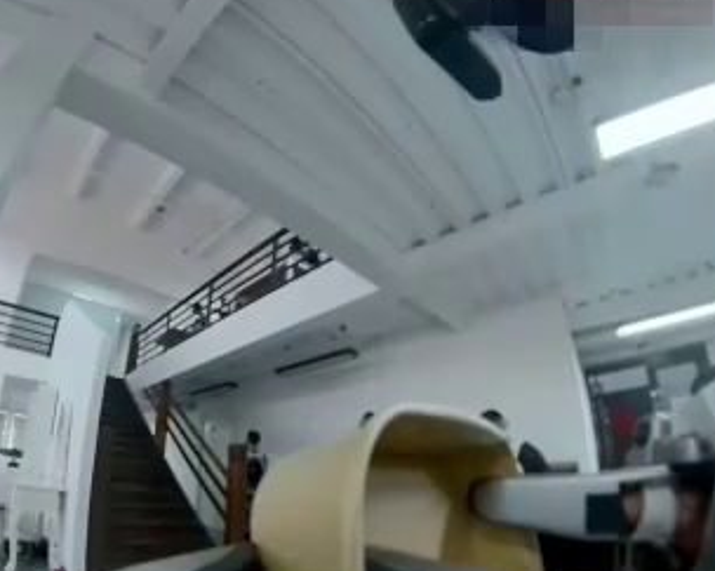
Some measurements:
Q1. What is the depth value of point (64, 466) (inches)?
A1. approx. 81.9 in

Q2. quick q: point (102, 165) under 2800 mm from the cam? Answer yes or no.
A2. no

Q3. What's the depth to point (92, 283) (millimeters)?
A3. approx. 6185 mm

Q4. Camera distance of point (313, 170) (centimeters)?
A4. approx. 205.7 cm

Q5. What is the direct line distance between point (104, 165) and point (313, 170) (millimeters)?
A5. approx. 5451 mm

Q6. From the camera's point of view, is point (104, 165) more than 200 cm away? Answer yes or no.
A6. yes

